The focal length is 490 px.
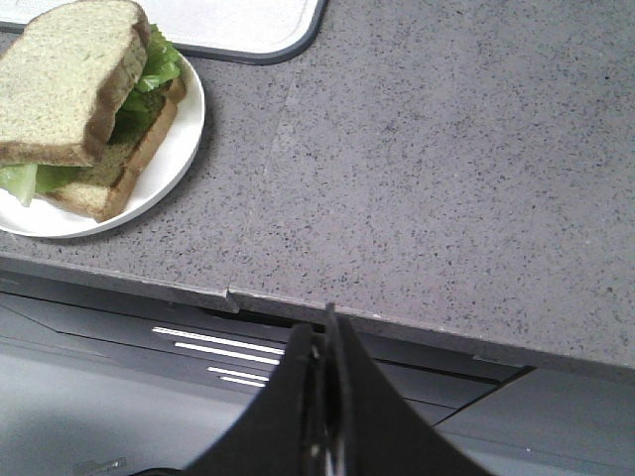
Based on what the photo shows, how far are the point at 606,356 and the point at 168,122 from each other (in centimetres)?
32.5

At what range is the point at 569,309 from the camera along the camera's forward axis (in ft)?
0.959

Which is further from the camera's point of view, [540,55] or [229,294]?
[540,55]

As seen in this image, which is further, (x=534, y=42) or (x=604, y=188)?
(x=534, y=42)

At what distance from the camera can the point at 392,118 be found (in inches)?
14.39

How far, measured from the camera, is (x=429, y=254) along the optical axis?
0.314 meters

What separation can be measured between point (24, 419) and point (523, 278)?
1.331 meters

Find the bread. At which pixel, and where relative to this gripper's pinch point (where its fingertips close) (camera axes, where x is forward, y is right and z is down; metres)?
(64, 79), offset (0.196, -0.161, -0.125)

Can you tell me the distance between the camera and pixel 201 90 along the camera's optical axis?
0.361 metres

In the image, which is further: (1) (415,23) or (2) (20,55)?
(1) (415,23)

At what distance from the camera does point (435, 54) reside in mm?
391

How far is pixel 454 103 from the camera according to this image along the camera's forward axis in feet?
1.204

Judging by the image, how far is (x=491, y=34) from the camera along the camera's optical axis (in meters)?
0.396

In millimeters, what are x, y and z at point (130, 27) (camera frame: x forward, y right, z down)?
(328, -122, -133)

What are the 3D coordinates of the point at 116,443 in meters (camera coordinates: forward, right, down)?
(1.184, -0.475, 0.522)

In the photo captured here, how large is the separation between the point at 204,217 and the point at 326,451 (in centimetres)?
25.5

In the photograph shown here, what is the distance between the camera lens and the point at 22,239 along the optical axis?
1.114 feet

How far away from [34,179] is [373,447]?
0.307m
